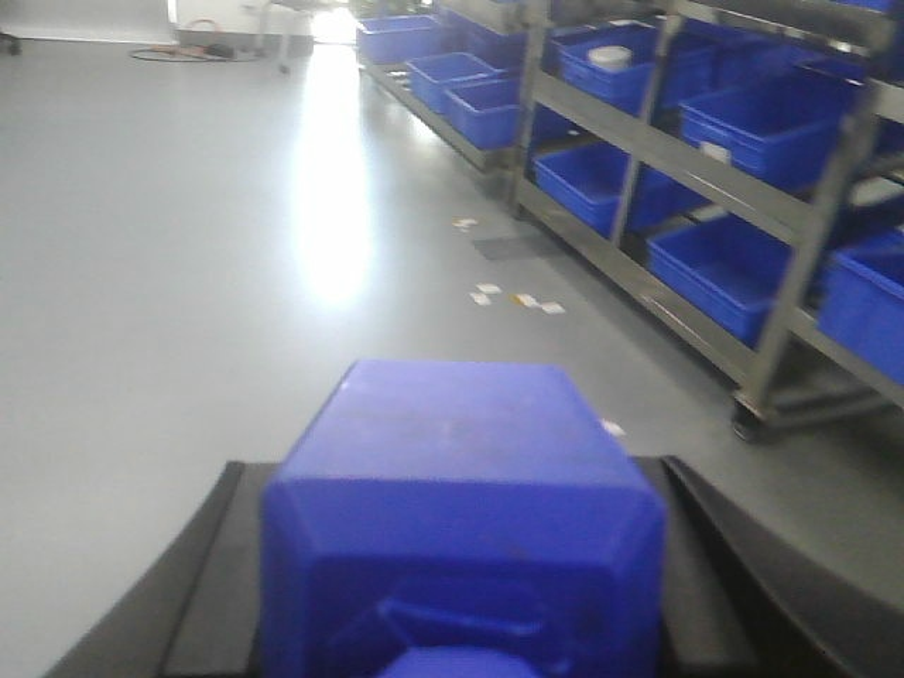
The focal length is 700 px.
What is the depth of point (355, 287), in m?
2.193
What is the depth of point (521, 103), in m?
2.615
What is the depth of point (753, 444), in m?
1.712
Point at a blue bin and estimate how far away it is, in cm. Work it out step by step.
Location: (456, 504)
Edges: (262, 519), (663, 519)
Apparent size = 663 − 262 = 401 px
True size ≈ 4.5 cm
Distance from the camera = focal length × true size / apparent size = 700 × 4.5 / 401 = 7.9 cm
